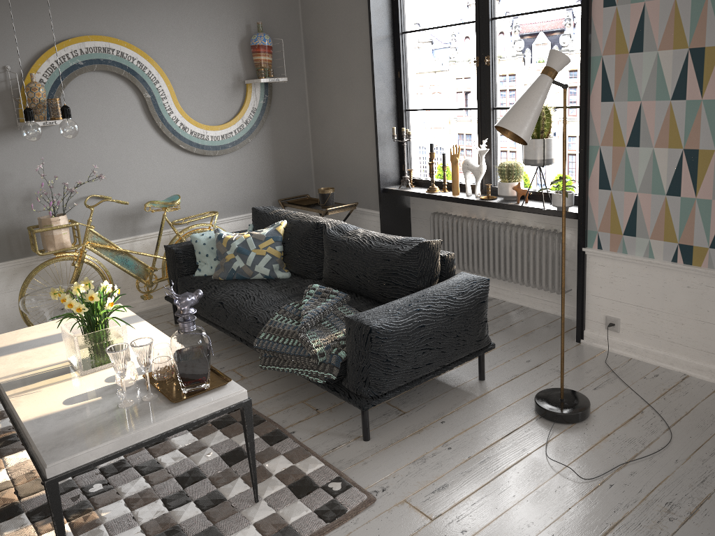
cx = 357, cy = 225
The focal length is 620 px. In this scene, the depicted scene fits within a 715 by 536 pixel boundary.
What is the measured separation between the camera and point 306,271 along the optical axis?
400 cm

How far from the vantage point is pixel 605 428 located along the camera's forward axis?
111 inches

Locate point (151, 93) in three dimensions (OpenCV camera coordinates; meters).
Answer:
(-1.55, -0.99, 4.63)

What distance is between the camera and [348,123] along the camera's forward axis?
5.17m

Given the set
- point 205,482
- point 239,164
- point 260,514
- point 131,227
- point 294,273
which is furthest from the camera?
point 239,164

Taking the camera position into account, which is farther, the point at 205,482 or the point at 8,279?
the point at 8,279

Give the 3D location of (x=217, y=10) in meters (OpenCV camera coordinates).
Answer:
(-1.11, -1.71, 4.92)

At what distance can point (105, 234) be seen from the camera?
4.60 metres

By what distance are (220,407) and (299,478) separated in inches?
21.9

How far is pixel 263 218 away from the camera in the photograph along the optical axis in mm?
4371

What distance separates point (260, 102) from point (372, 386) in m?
3.13

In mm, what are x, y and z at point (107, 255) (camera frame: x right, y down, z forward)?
(-1795, 215, 4430)

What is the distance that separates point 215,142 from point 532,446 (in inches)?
134

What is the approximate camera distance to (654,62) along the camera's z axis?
314cm

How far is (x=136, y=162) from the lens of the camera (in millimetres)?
4671

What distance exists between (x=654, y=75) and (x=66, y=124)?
2.79 metres

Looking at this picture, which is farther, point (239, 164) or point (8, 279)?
point (239, 164)

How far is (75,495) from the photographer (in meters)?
2.56

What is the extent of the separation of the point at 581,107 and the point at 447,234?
1.61m

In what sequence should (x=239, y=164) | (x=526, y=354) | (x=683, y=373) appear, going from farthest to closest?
1. (x=239, y=164)
2. (x=526, y=354)
3. (x=683, y=373)

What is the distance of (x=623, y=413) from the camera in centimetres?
295

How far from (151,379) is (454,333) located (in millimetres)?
1411

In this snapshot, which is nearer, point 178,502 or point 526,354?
point 178,502
